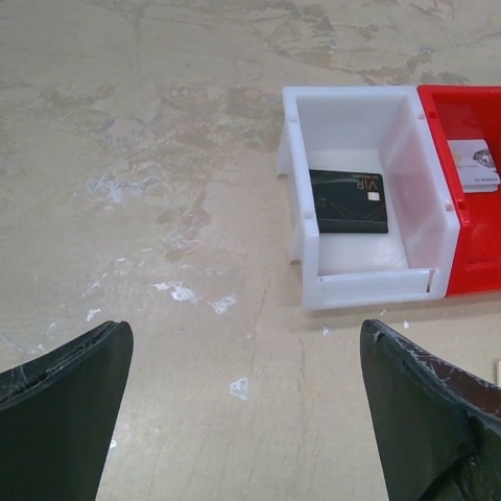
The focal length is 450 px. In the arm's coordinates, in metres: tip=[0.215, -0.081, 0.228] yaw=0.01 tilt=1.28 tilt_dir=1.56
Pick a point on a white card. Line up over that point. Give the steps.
White card: pixel (477, 171)
Going straight down, the gripper lands at: (230, 410)
Offset right in the image ≈ 0.235 m
Offset up in the image ≈ 0.227 m
Image right, in the arm's axes = (cos(yaw), sin(yaw)) = (cos(0.01), sin(0.01)) = (1.000, 0.010)
Image up, in the arm's axes = (-sin(yaw), cos(yaw)) = (-0.010, 1.000)
Move = offset right × image right + offset up × image up = 0.235 × (1.000, 0.010) + 0.227 × (-0.010, 1.000) = (0.233, 0.229) m
Target = tip + move = (0.215, -0.081) + (0.233, 0.229) = (0.448, 0.148) m
Length of the move = √(0.233² + 0.229²) = 0.327 m
Lined up before moving (within 0.02 m)? 0.327 ≥ 0.02, so no
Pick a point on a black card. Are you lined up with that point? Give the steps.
Black card: pixel (348, 192)
Going straight down, the gripper lands at: (230, 410)
Offset right in the image ≈ 0.103 m
Offset up in the image ≈ 0.196 m
Image right, in the arm's axes = (cos(yaw), sin(yaw)) = (cos(0.01), sin(0.01)) = (1.000, 0.010)
Image up, in the arm's axes = (-sin(yaw), cos(yaw)) = (-0.010, 1.000)
Move = offset right × image right + offset up × image up = 0.103 × (1.000, 0.010) + 0.196 × (-0.010, 1.000) = (0.101, 0.197) m
Target = tip + move = (0.215, -0.081) + (0.101, 0.197) = (0.316, 0.116) m
Length of the move = √(0.101² + 0.197²) = 0.221 m
Lined up (within 0.02 m)? 0.221 ≥ 0.02, so no
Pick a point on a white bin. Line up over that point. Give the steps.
White bin: pixel (354, 129)
Going straight down, the gripper lands at: (230, 410)
Offset right in the image ≈ 0.104 m
Offset up in the image ≈ 0.246 m
Image right, in the arm's axes = (cos(yaw), sin(yaw)) = (cos(0.01), sin(0.01)) = (1.000, 0.010)
Image up, in the arm's axes = (-sin(yaw), cos(yaw)) = (-0.010, 1.000)
Move = offset right × image right + offset up × image up = 0.104 × (1.000, 0.010) + 0.246 × (-0.010, 1.000) = (0.102, 0.247) m
Target = tip + move = (0.215, -0.081) + (0.102, 0.247) = (0.317, 0.166) m
Length of the move = √(0.102² + 0.247²) = 0.267 m
Lined up before moving (within 0.02 m)? 0.267 ≥ 0.02, so no
